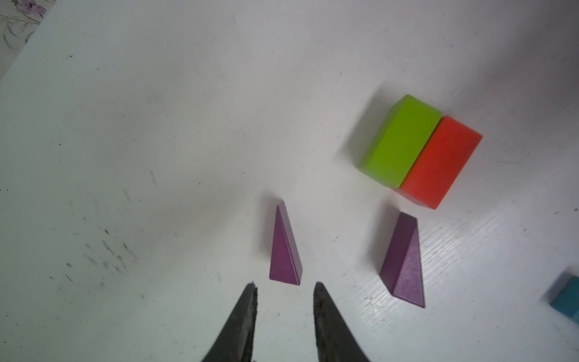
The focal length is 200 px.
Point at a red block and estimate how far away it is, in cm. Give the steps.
Location: (453, 142)
Opposite edges: (422, 150), (458, 173)
Span in the image = √((458 - 422)² + (173 - 150)²) = 43 px
True span ≈ 2.9 cm
Distance = focal length · true span / span in the image = 200 · 2.9 / 43 = 13.5 cm
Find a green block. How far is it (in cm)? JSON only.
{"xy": [413, 118], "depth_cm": 15.0}
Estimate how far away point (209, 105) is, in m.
0.206
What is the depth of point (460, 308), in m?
0.172
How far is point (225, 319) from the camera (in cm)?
20.4
